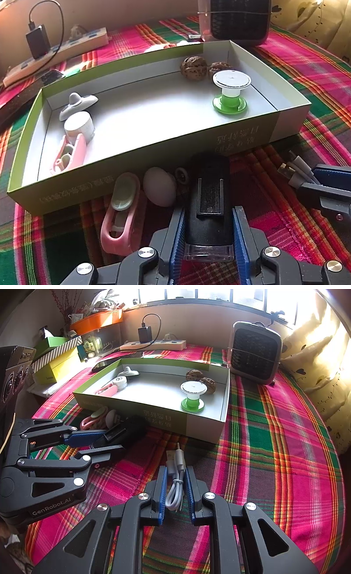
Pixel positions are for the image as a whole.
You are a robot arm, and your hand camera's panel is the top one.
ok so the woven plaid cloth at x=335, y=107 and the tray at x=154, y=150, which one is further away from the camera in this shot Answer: the woven plaid cloth
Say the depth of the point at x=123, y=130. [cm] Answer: 18.2 centimeters
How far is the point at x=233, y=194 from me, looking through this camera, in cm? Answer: 13.2 centimeters
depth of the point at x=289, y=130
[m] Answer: 0.154 meters
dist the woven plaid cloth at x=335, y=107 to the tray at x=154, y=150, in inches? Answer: 8.6 inches
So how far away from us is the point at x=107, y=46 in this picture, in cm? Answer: 36.8 centimeters
